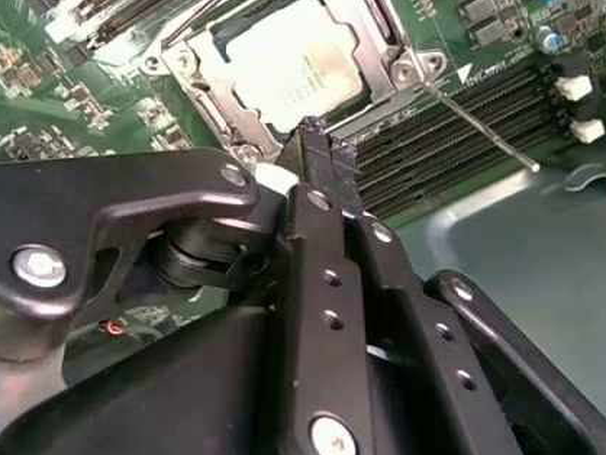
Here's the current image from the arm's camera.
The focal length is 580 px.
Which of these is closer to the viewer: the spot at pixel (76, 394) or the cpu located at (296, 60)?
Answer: spot at pixel (76, 394)
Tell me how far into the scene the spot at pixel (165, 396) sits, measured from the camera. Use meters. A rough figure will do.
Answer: 0.07
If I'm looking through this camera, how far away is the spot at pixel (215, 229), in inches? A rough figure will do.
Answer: 4
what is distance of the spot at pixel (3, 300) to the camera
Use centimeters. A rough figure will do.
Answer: 6
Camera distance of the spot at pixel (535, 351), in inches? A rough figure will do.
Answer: 4
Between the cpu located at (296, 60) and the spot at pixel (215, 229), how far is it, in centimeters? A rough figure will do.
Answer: 12
